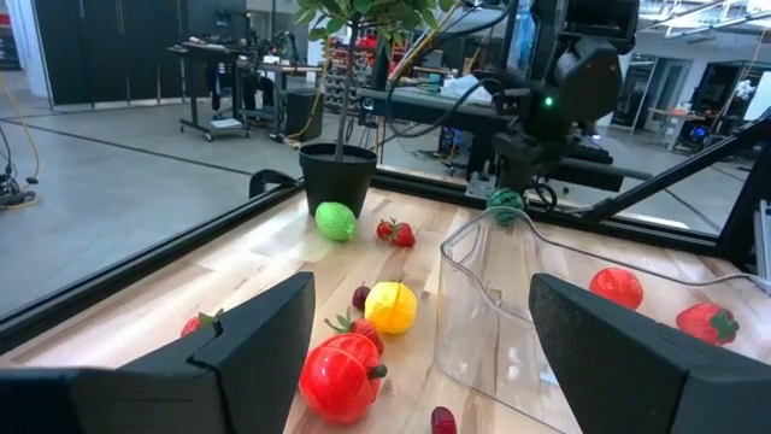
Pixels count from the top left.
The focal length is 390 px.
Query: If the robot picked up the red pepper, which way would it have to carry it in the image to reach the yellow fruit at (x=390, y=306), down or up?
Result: Up
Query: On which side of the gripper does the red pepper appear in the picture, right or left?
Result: Left
